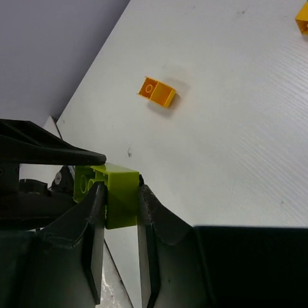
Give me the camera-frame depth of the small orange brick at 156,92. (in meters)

Approximately 0.384 metres.

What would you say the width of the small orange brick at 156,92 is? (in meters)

Approximately 0.031 metres.

